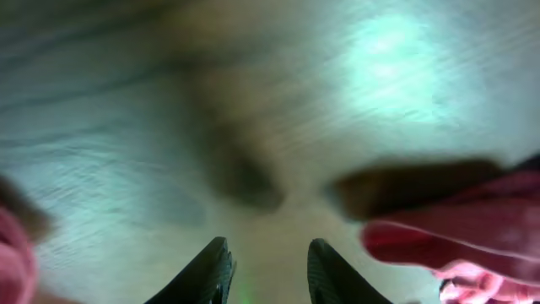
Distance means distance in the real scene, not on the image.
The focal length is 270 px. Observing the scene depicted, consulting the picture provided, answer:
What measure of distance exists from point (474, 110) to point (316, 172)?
0.050 m

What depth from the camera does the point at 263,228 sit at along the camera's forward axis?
0.111 m

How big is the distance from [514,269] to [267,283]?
0.113 metres

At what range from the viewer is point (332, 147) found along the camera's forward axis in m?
0.082

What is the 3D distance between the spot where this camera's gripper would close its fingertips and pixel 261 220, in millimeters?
14

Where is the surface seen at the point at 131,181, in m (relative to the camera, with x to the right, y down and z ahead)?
(-0.039, 0.009, 0.078)

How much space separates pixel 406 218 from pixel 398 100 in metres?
0.042

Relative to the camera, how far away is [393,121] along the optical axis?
78 millimetres

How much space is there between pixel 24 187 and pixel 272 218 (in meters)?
0.077

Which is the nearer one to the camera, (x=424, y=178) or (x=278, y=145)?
(x=278, y=145)

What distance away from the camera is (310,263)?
9.3 cm

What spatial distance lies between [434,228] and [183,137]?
83mm

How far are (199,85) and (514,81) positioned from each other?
8.4 cm

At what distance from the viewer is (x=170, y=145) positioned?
0.071 meters

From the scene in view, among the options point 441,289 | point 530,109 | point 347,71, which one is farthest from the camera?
point 441,289

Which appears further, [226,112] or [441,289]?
[441,289]

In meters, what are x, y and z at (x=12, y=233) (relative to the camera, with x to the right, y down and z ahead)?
(-0.076, 0.024, 0.081)

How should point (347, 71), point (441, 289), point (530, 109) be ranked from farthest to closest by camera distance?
point (441, 289)
point (530, 109)
point (347, 71)

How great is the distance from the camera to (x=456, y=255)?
0.275 feet

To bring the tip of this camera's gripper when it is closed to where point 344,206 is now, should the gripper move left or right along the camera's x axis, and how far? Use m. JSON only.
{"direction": "right", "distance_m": 0.031}

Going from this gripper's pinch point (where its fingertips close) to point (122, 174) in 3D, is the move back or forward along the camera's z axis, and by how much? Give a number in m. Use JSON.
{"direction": "back", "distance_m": 0.019}

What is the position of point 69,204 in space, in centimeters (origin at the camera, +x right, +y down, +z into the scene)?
(-6.0, 1.6, 8.2)

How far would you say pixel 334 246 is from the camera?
0.135 metres

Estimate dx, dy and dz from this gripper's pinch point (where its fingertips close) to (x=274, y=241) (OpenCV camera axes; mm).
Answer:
(3, 5, 26)

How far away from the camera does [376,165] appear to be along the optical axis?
0.092 m

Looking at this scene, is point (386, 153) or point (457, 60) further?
point (386, 153)

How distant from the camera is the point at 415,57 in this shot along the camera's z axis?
0.064 metres
